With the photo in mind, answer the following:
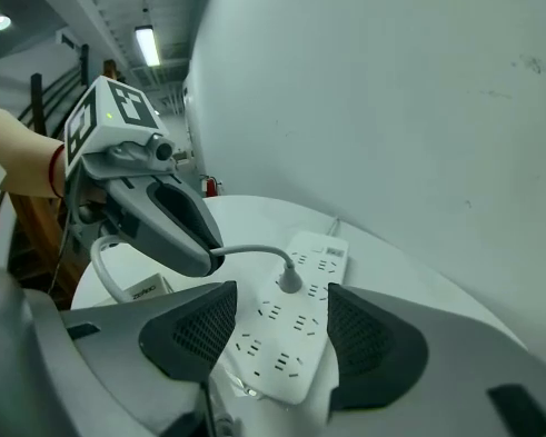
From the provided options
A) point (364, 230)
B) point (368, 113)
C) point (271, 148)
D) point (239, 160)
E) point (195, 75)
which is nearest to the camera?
point (368, 113)

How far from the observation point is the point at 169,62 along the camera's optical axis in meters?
1.941

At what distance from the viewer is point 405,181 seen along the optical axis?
8.83 inches

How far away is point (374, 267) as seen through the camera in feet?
0.826

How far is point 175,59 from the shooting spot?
6.336 ft

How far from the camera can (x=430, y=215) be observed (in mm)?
202

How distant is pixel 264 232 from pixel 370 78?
361mm

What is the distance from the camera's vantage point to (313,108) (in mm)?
337

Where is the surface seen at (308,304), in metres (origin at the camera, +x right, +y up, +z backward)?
(0.040, -0.100, -0.184)

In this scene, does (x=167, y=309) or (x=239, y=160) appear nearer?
(x=167, y=309)

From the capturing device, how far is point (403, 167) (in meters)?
0.219

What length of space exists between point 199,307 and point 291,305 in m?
0.140

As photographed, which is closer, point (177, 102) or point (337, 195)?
point (337, 195)

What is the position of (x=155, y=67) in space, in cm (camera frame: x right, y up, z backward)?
(-221.2, 265.6, -196.2)

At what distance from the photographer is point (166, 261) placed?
113 mm

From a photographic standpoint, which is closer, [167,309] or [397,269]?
[167,309]

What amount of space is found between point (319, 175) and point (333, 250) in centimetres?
22.2

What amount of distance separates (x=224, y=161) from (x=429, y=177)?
1316 mm

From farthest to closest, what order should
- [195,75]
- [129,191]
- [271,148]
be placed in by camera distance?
[195,75], [271,148], [129,191]

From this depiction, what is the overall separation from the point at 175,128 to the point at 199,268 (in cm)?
462.2

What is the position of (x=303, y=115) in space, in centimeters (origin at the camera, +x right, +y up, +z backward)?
(7.6, 26.3, -37.4)

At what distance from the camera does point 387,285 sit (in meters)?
0.219

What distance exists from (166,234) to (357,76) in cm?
36.1
